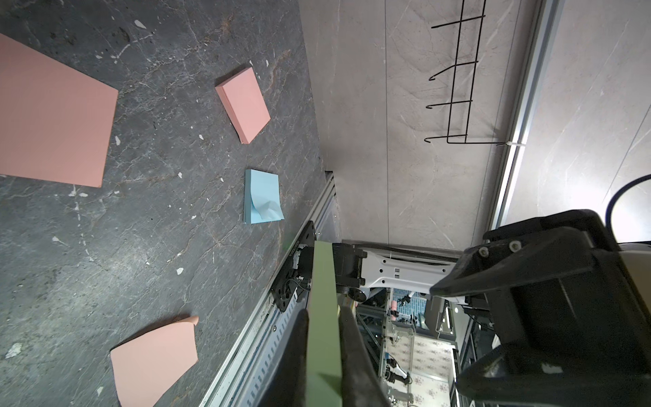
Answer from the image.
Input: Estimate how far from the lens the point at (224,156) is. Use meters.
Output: ~0.303 m.
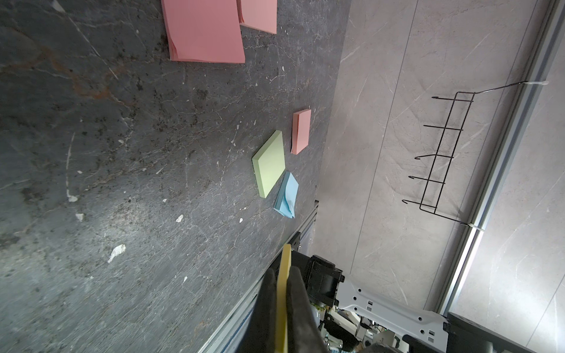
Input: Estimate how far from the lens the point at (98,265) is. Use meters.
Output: ~0.137 m.
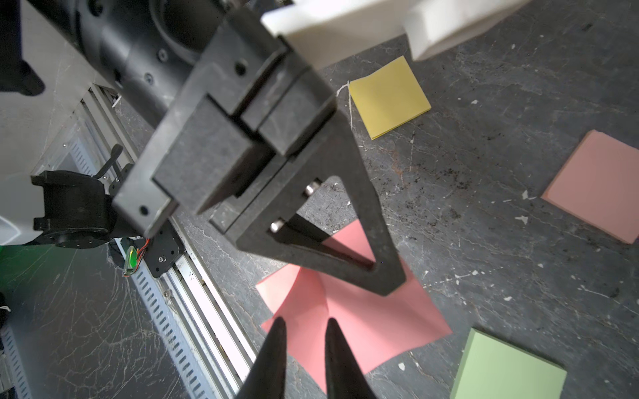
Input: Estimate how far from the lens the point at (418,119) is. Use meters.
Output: ~0.281 m.
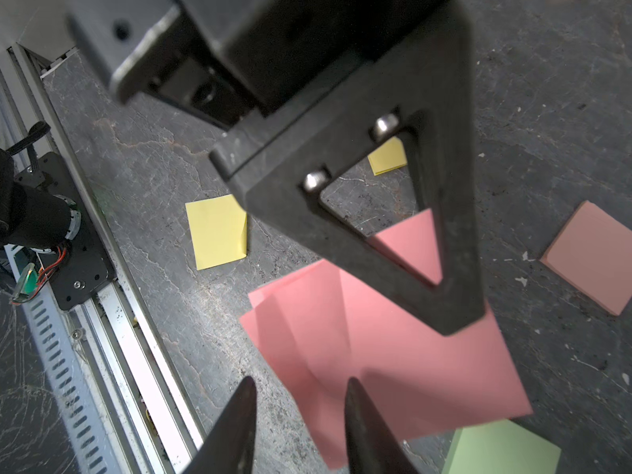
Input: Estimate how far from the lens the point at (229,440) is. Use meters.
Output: ~0.065 m.
